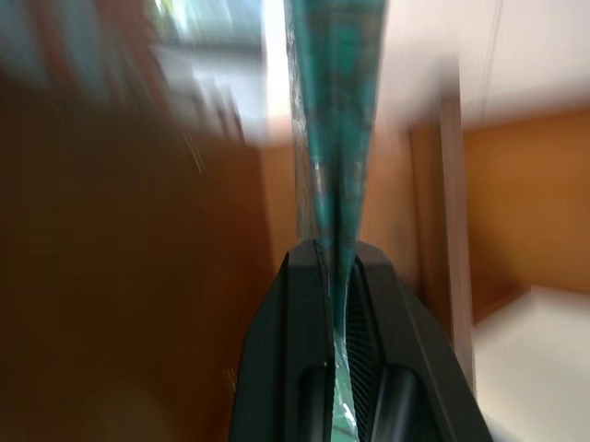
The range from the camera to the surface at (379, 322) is 6.4 cm.
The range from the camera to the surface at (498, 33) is 29.8 cm.
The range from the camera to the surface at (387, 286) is 7.1 cm.
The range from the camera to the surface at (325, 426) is 6.5 cm.
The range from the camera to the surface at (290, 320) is 6.4 cm.
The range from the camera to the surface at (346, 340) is 8.0 cm.
